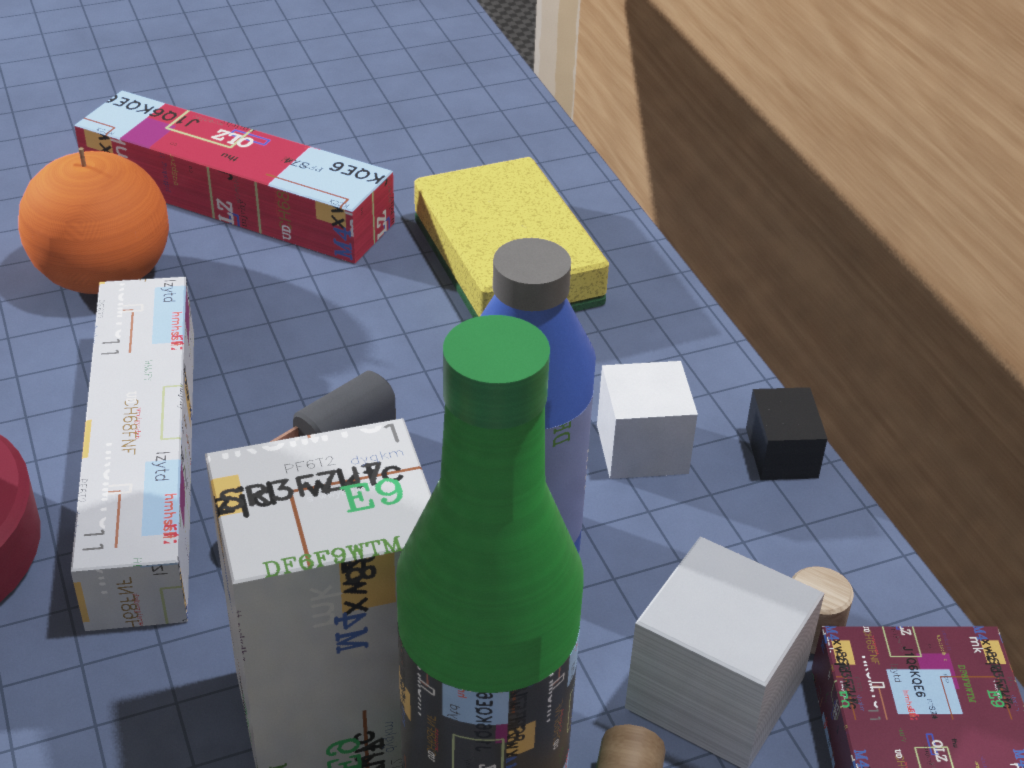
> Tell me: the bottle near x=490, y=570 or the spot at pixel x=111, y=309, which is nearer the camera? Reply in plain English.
Between the bottle near x=490, y=570 and the spot at pixel x=111, y=309, the one that comes first in depth is the bottle near x=490, y=570.
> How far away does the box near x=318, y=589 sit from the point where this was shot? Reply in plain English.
Relative to the camera, the box near x=318, y=589 sits at a depth of 51.0 cm.
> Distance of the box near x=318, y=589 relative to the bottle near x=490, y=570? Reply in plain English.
The 3D distance between the bottle near x=490, y=570 and the box near x=318, y=589 comes to 8.3 cm.
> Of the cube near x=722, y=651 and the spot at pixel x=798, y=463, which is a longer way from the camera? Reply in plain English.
Of the cube near x=722, y=651 and the spot at pixel x=798, y=463, the one farther from the camera is the spot at pixel x=798, y=463.
